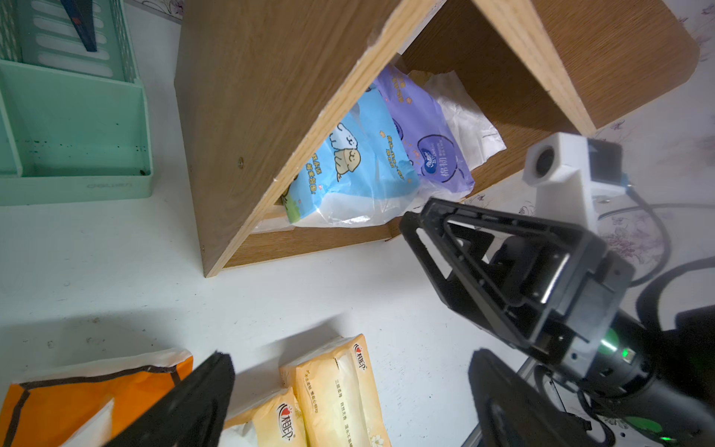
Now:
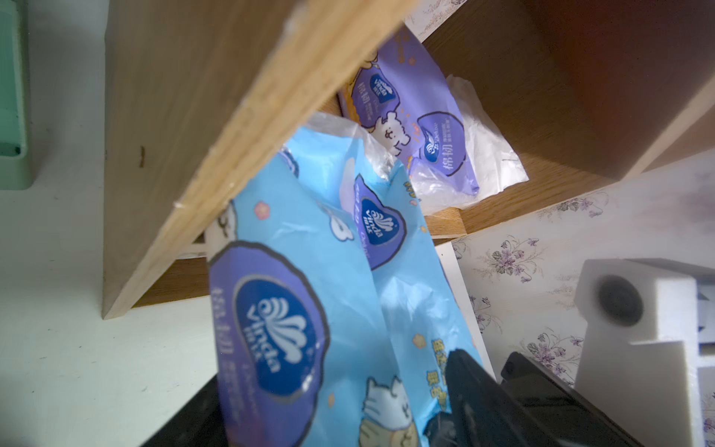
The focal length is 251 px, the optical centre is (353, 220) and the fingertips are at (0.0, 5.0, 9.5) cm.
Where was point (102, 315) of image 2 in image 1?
[205, 274]
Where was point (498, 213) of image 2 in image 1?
[489, 177]
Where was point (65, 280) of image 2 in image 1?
[179, 253]
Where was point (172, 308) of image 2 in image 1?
[246, 270]
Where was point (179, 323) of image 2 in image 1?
[252, 281]
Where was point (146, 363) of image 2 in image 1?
[234, 306]
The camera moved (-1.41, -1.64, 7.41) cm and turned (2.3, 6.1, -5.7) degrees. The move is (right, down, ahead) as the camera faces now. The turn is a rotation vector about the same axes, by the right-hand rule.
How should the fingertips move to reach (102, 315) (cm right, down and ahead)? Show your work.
Same point in image 1: (205, 274)
Lens distortion: small
Corrected for the turn = (205, 274) rotated by (-2.3, -6.1, 5.7) degrees = (159, 271)
Shift in x = 159 − 102 = 57 px
Pixels from centre = 159 − 353 = -194 px
Depth = (focal length × move right − pixels from centre × move ahead) ÷ shift = (251 × (-1.41) − (-194) × 7.41) ÷ 57 = (-353.91 − (-1437.54)) ÷ 57 = 1083.63 ÷ 57 = 19.0 cm
Right of the camera ≈ -19.1 cm
Down from the camera ≈ 6.8 cm
From the fingertips = (right, down, depth) − fingertips = (-19.1, 6.8, 19.0) − (0.0, 5.0, 9.5) = (-19.1, 1.8, 9.5) cm
Between the fingers? no
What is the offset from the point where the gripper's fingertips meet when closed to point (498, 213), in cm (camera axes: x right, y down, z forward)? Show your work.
Same point in image 1: (489, 177)
Lens distortion: small
Corrected for the turn = (489, 177) rotated by (-2.3, -6.1, 5.7) degrees = (459, 201)
Shift in x = 459 − 498 = -39 px
Pixels from centre = 459 − 353 = 106 px
Depth = (focal length × move right − pixels from centre × move ahead) ÷ shift = (251 × (-1.41) − 106 × 7.41) ÷ (-39) = (-353.91 − 785.46) ÷ (-39) = -1139.37 ÷ (-39) = 29.2 cm
Right of the camera = (x − centre x) × depth ÷ focal length = (498 − 353) × 29.2 ÷ 251 = 16.9 cm
Down from the camera = (y − centre y) × depth ÷ focal length = (213 − 220) × 29.2 ÷ 251 = -0.8 cm
From the fingertips = (right, down, depth) − fingertips = (16.9, -0.8, 29.2) − (0.0, 5.0, 9.5) = (16.9, -5.8, 19.7) cm
Between the fingers? no
